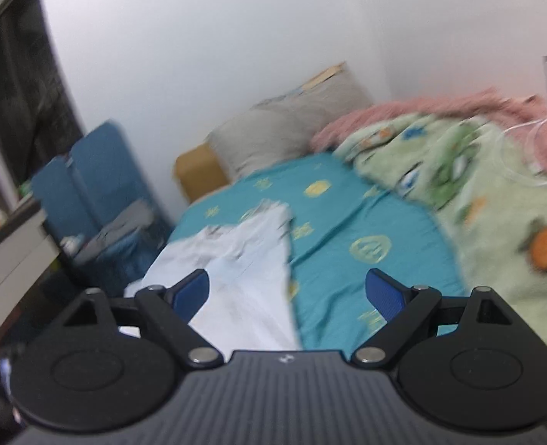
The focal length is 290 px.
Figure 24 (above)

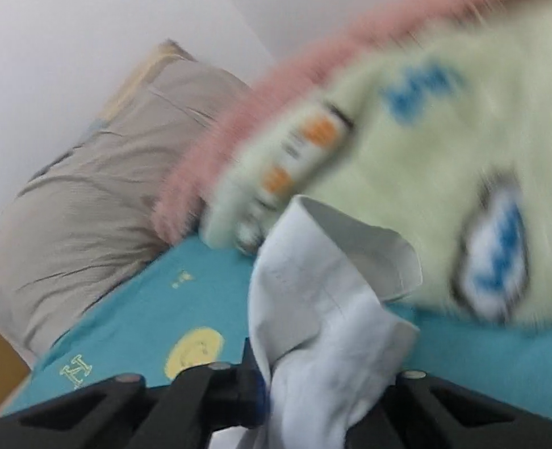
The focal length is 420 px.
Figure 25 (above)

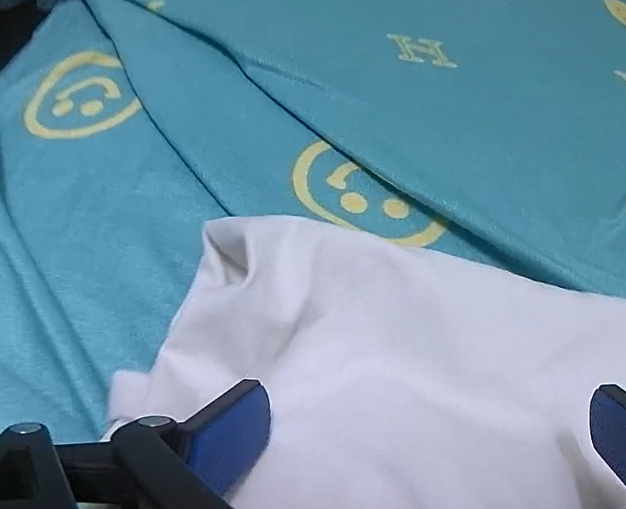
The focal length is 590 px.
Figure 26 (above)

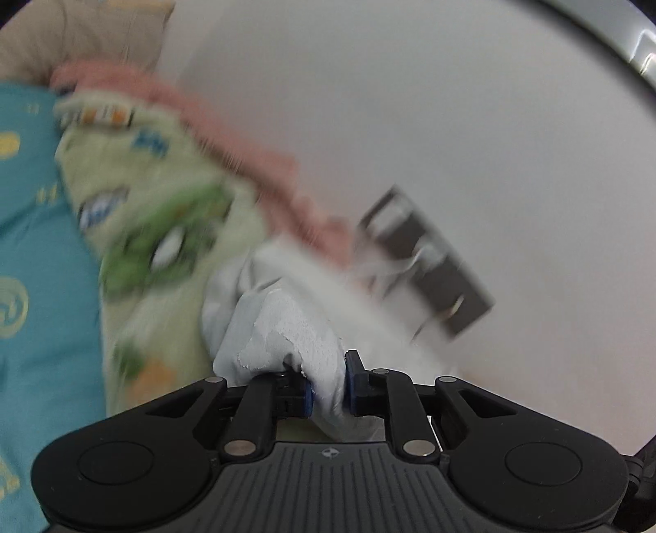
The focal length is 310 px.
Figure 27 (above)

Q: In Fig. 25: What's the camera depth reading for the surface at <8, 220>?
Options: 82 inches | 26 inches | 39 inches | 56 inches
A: 26 inches
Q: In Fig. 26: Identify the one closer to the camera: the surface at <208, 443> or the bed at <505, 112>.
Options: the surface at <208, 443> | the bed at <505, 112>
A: the surface at <208, 443>
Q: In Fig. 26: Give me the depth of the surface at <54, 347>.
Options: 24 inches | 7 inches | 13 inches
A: 7 inches
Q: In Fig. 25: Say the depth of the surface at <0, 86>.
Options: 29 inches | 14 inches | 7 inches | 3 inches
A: 29 inches
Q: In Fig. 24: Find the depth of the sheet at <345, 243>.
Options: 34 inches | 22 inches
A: 22 inches
